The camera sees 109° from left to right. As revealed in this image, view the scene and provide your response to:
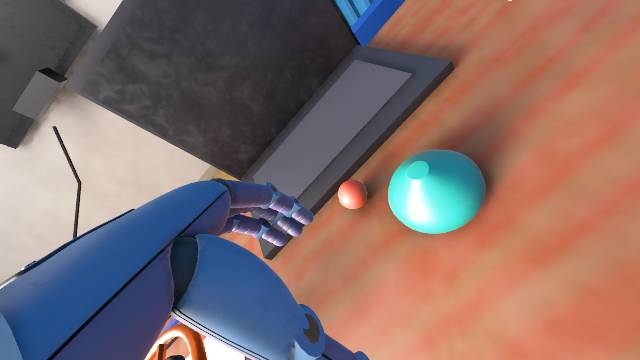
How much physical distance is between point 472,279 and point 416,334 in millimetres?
79

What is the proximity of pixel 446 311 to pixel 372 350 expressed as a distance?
0.092 m

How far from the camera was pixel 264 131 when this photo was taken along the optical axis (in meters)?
0.569

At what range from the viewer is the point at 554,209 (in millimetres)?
213

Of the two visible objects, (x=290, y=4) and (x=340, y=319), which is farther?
(x=290, y=4)

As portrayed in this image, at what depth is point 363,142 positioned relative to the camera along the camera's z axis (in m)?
0.384

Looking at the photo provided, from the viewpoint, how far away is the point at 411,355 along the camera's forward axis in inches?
9.03

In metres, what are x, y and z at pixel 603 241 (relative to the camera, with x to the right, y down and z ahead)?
(0.228, 0.049, 0.186)

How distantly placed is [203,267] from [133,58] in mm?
499

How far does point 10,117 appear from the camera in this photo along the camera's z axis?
184.9 centimetres

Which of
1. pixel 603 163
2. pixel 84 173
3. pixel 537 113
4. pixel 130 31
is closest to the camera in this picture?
pixel 603 163

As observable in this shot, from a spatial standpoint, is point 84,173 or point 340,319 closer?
point 340,319

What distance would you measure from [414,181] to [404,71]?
0.802ft

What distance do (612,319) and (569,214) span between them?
0.264 feet

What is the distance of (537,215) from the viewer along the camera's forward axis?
0.716 ft

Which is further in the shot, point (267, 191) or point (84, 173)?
point (84, 173)

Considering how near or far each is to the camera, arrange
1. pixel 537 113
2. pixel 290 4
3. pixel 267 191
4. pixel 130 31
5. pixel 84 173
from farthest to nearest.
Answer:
pixel 84 173 > pixel 290 4 > pixel 130 31 > pixel 537 113 > pixel 267 191

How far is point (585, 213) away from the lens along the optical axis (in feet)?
0.653

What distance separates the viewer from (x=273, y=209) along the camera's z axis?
209mm

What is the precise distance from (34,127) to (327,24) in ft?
9.537

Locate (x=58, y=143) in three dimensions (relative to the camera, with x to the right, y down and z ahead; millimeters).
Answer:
(-2401, -335, 2120)

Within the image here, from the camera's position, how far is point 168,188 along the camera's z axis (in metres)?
2.746

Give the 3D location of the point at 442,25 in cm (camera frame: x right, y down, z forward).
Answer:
(22.4, -28.2, 42.1)
